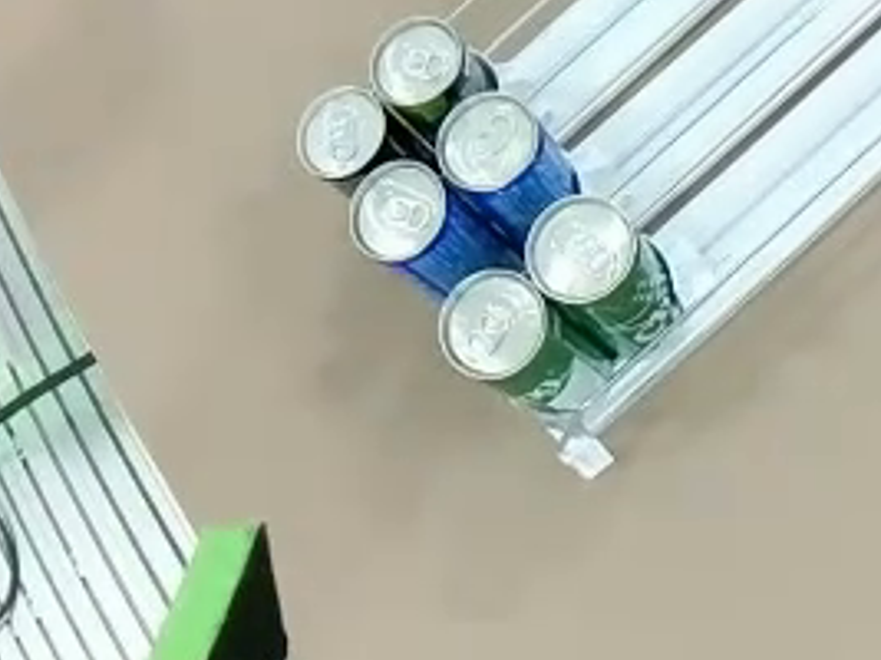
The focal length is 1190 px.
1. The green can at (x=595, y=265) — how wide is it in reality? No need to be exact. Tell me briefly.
Close to 46 millimeters.
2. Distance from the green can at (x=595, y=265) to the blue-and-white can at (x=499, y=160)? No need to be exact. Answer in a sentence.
They're about 73 millimeters apart.
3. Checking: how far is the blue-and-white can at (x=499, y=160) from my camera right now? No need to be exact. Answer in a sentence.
Its depth is about 564 millimeters.
